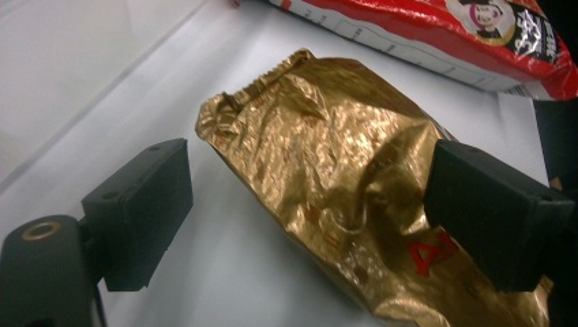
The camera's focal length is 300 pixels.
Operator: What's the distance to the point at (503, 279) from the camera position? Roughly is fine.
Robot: Approximately 69mm.
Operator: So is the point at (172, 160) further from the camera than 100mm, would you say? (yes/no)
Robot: no
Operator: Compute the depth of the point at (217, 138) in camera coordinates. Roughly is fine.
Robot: Depth: 86mm.
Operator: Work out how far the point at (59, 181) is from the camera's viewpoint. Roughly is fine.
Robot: Looks like 97mm.
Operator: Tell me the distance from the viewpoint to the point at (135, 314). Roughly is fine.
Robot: Approximately 87mm.
